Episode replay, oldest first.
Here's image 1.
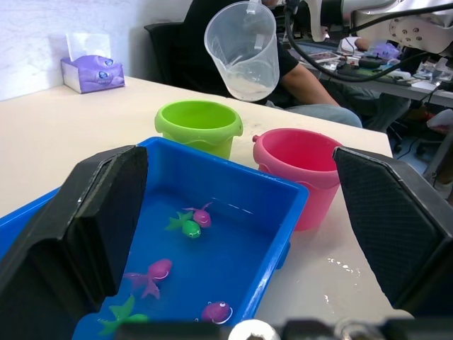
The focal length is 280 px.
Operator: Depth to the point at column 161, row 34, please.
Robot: ~94.6 cm.
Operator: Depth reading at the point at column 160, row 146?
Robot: ~33.3 cm.
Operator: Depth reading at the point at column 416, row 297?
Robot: ~6.3 cm.
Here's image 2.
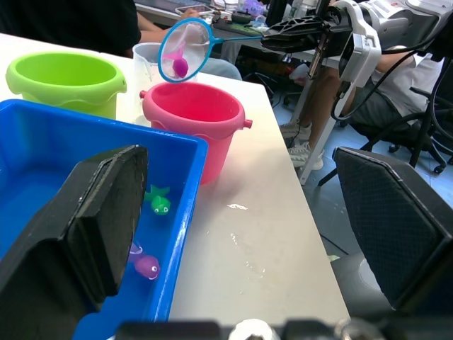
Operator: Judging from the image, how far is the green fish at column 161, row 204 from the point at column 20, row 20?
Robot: ~91.8 cm.
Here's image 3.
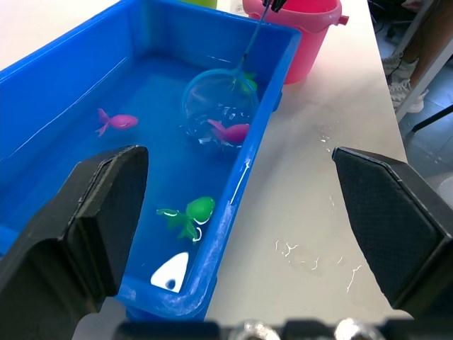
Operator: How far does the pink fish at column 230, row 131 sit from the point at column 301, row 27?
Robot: ~14.5 cm.
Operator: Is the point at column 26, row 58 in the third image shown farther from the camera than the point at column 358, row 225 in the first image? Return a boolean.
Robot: True
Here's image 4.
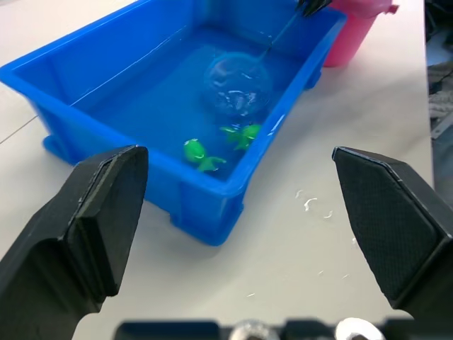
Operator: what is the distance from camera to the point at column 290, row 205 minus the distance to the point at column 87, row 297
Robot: ~18.4 cm.
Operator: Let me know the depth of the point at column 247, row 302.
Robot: ~19.6 cm.
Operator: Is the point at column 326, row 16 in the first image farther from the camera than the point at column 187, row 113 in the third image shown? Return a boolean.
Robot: True
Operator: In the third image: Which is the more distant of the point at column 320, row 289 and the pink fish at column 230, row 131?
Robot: The pink fish at column 230, row 131.
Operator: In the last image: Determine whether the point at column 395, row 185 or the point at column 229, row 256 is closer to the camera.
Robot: The point at column 395, row 185.
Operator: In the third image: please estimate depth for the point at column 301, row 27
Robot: ~29.6 cm.
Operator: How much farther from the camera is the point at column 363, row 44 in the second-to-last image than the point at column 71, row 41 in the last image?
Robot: 24.1 cm.
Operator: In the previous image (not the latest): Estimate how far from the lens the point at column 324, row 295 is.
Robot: ~20.3 cm.
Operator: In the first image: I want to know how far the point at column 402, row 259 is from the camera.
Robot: ~6.4 cm.
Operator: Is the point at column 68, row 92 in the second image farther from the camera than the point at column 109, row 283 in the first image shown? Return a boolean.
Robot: True
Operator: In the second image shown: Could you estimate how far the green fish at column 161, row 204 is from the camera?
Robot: ~28.1 cm.
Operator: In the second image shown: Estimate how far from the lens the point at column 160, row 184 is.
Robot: ~29.9 cm.
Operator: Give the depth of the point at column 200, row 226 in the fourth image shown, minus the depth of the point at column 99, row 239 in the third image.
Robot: 14.3 cm.
